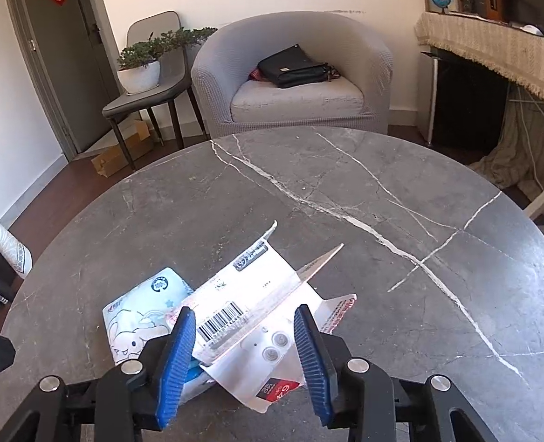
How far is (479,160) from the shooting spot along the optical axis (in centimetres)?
118.0

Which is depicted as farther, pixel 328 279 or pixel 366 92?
pixel 366 92

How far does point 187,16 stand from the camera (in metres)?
1.216

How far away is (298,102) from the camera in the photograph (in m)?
0.936

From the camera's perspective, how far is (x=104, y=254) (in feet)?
0.710

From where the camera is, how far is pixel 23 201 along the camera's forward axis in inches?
58.99

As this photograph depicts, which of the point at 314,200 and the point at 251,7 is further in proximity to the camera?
the point at 251,7

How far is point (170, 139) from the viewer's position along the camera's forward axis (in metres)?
1.736

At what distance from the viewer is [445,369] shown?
116mm

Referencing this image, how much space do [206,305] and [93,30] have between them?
9.808ft

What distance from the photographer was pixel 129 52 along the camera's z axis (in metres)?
1.033

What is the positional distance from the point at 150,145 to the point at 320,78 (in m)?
1.141

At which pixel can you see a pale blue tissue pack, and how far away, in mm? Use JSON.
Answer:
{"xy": [138, 320], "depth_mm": 139}

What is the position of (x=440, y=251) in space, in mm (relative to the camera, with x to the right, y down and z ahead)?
(120, 19, 177)

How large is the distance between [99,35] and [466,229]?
3.071m

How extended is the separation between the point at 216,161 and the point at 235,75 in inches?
35.73

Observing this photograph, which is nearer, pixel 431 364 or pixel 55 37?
pixel 431 364

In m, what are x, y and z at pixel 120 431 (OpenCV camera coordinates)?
(-0.033, 0.047, 0.044)

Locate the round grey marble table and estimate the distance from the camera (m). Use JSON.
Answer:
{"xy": [385, 212], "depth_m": 0.214}
